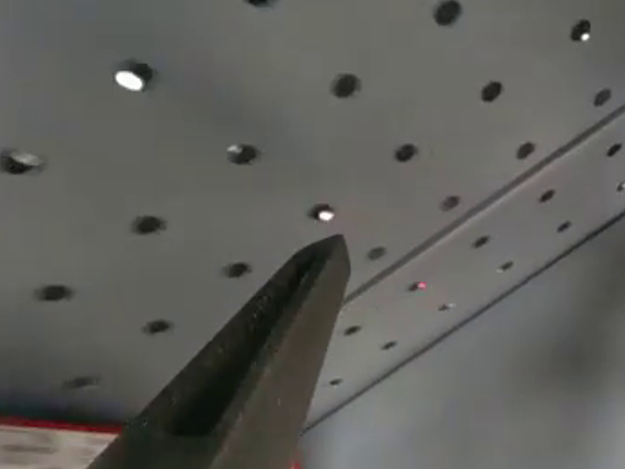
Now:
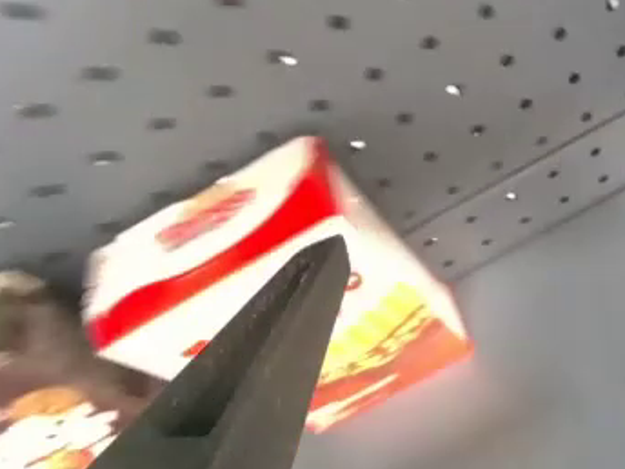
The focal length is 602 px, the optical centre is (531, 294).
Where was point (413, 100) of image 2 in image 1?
[66, 248]
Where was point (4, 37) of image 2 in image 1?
out of view
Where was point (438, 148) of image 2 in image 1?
[174, 300]
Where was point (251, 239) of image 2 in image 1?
out of view
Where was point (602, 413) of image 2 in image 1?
out of view
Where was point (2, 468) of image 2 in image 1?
out of view
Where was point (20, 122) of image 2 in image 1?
out of view
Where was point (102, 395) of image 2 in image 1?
out of view
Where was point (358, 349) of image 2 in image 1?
out of view
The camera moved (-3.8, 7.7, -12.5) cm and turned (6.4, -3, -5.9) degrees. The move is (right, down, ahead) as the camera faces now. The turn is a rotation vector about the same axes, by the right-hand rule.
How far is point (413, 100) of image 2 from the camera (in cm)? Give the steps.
Match in image 1: (66, 248)
Lens distortion: small
Corrected for the turn = (66, 248) rotated by (-6.4, 3, 5.9) degrees = (121, 272)
Parallax in x = 121 - 413 = -292 px
Pixels from centre = 121 - 531 = -410 px
Depth = (focal length * move right - pixels from centre * move ahead) / parallax = (602 * (-3.8) - (-410) * (-12.5)) / (-292) = (-2287.6 - 5125) / (-292) = -7412.6 / (-292) = 25.4 cm
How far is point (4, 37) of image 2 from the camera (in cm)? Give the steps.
Match in image 1: out of view, so can't triangulate
Depth by eye ≈ 18.1 cm
